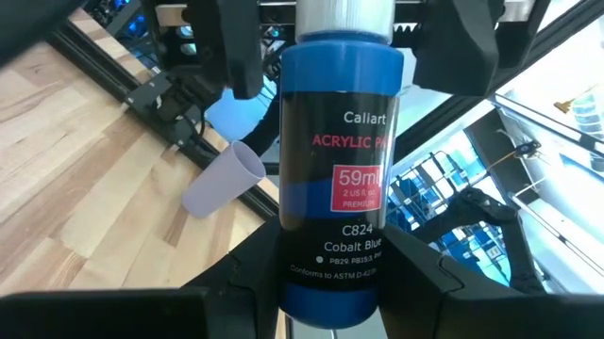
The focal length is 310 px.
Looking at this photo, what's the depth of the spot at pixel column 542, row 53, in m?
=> 0.545 meters from the camera.
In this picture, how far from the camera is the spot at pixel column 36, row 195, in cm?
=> Approximately 32.1 centimeters.
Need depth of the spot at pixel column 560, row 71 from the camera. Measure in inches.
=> 112.7 inches, roughly.
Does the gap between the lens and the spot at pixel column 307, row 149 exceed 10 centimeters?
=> nope
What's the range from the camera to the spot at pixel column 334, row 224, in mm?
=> Depth: 80 millimeters.
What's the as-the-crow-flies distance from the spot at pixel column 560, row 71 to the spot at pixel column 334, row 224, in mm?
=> I'd say 3814 millimeters.
